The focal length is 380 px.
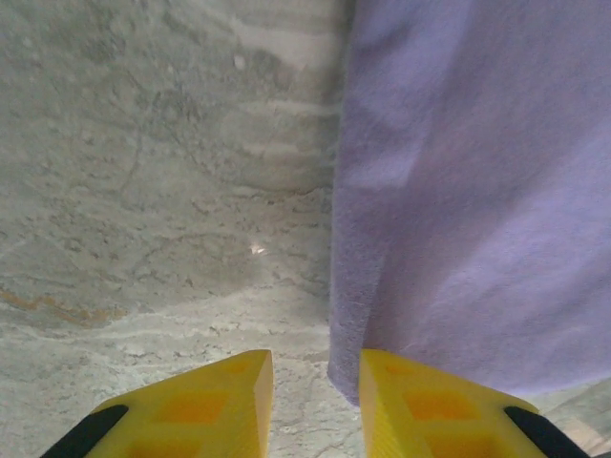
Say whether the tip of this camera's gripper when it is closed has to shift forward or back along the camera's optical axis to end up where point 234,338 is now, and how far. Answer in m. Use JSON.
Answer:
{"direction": "forward", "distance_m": 0.023}

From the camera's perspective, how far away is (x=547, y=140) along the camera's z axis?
0.110 meters

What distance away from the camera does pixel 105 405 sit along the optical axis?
64mm

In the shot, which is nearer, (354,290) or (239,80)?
(239,80)

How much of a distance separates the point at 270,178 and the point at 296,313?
0.147 ft

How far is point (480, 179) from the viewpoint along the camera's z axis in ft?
0.364

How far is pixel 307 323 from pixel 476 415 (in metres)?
0.065

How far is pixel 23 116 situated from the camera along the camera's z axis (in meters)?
0.078

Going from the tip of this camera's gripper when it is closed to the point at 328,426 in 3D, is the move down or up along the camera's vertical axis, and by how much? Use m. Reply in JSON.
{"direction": "down", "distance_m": 0.042}

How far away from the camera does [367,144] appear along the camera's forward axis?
9.7cm

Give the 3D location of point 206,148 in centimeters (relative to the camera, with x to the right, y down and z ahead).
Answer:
(-2.5, -1.9, 8.9)

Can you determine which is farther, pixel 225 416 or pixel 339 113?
pixel 339 113

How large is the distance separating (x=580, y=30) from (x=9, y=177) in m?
0.143

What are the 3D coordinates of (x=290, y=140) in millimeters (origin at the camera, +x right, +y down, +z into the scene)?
(-5, -22, 93)

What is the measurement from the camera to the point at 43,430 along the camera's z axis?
0.378 ft

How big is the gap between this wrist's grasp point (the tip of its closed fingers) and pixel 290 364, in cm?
3.6

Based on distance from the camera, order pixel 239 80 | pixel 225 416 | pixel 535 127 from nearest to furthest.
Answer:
pixel 225 416
pixel 239 80
pixel 535 127

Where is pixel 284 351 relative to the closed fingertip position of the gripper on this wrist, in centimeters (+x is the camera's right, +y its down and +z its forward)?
(-1.0, 0.5, 3.0)

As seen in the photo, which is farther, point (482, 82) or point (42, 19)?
point (482, 82)

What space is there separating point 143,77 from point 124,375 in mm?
86

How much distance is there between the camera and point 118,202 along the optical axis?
0.296ft

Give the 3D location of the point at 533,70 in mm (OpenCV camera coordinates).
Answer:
(60, -43, 99)

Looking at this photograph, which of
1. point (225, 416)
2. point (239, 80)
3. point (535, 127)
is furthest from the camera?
point (535, 127)

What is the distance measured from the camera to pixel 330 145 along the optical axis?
96 millimetres

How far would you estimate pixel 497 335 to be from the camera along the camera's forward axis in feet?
0.470

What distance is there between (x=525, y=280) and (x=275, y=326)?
0.302 ft

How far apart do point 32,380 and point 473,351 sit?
146mm
